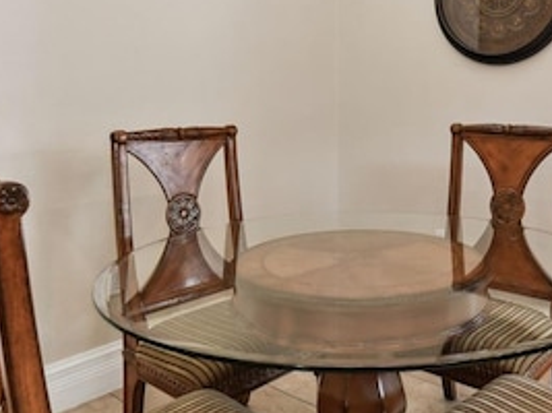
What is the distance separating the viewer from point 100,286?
1580 mm

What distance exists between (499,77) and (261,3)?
4.08 feet

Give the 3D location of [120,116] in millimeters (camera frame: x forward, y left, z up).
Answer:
(2432, 617, 383)

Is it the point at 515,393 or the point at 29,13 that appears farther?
the point at 29,13

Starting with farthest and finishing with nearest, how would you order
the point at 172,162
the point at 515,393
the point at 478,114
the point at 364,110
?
the point at 364,110 → the point at 478,114 → the point at 172,162 → the point at 515,393

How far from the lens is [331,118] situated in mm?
3225

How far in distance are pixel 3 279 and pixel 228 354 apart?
1.53 feet

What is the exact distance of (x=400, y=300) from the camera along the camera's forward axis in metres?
1.33

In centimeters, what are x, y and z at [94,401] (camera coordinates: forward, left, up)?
(253, 68, -73)

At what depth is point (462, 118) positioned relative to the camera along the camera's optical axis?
2.64 metres

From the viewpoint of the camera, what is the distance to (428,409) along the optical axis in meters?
2.22

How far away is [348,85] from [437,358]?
7.48ft

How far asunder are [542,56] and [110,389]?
2286 millimetres

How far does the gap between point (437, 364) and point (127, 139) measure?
4.40 feet

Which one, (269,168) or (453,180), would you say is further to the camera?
(269,168)

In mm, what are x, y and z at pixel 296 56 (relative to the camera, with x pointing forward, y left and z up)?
(3010, -118, 813)

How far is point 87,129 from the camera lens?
235cm

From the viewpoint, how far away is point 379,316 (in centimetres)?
128

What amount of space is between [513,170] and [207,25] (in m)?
1.53

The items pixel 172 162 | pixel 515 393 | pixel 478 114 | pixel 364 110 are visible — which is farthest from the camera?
pixel 364 110

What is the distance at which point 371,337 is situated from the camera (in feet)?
3.92

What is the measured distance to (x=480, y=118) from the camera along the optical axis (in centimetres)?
258
